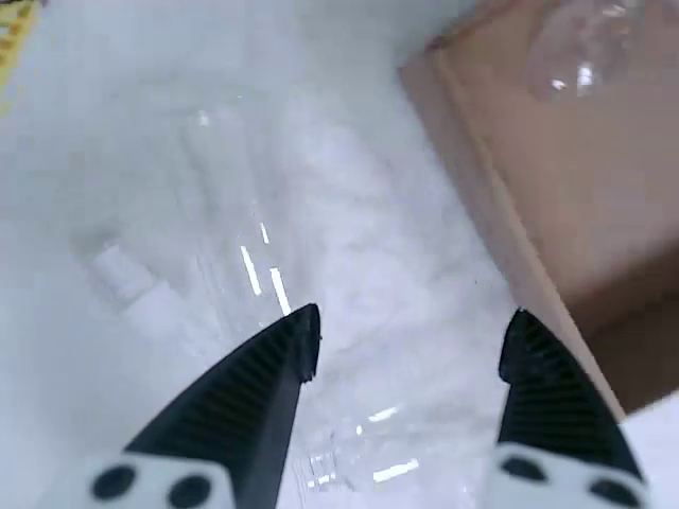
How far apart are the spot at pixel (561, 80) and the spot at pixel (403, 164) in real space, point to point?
7.6 centimeters
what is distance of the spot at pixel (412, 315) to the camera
21.5 centimeters
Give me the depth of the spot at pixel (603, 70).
20.2 centimeters
